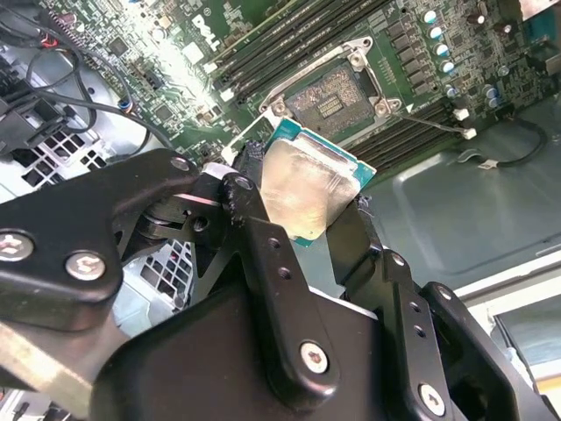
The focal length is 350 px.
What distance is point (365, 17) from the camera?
0.824ft

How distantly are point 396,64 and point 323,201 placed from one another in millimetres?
179

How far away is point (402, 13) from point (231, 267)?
0.25 m

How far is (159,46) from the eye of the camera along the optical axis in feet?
0.87

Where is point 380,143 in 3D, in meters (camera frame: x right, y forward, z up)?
(0.090, 0.307, 0.058)

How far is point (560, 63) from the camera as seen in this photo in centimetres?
24.3

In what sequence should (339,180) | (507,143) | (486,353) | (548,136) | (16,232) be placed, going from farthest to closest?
1. (507,143)
2. (548,136)
3. (339,180)
4. (486,353)
5. (16,232)

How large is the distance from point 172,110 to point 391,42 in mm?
183

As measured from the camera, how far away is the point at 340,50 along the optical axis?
0.26 metres

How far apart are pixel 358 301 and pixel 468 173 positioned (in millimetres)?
221

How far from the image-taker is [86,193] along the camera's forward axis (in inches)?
2.97

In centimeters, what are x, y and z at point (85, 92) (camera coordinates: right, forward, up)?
(-15.7, 28.0, 9.5)

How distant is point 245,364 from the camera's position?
0.06 m

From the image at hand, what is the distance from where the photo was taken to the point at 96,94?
299 millimetres

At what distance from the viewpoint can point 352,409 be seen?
0.06 m

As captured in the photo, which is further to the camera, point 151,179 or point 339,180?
point 339,180

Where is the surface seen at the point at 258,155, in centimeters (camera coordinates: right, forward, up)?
(-0.8, 13.5, 2.1)

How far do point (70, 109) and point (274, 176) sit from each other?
26.4cm

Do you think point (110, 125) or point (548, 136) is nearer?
point (548, 136)

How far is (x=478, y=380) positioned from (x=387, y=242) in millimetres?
188

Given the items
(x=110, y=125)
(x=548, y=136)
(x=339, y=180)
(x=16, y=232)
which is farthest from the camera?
(x=110, y=125)

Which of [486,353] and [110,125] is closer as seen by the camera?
[486,353]

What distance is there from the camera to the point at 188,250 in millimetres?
381
